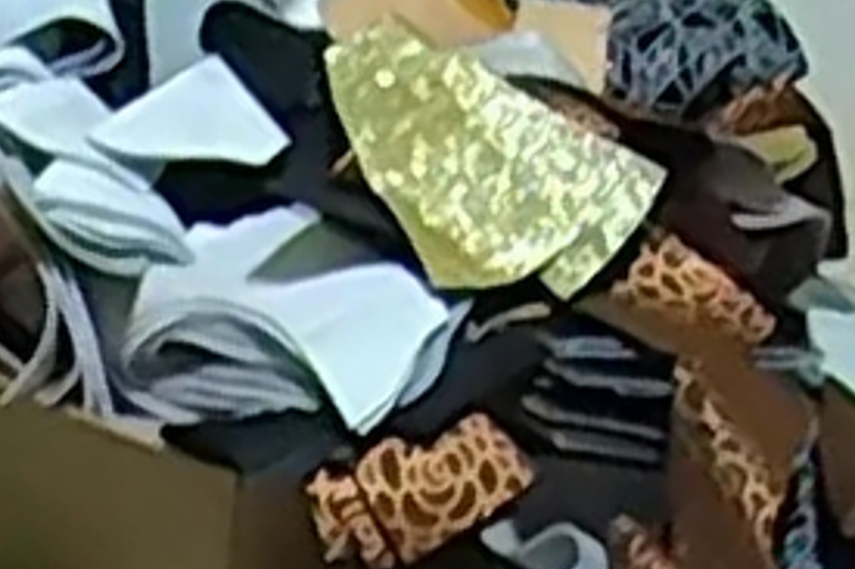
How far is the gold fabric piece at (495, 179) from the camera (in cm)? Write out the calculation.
Edge pixels: (325, 50), (633, 236)
Actual size ≈ 12.5 cm
Size in pixels = √((633 − 325)² + (236 − 50)²) = 360 px
Focal length ≈ 2030 px
Depth = focal length × actual size / size in pixels = 2030 × 12.5 / 360 = 70.5 cm
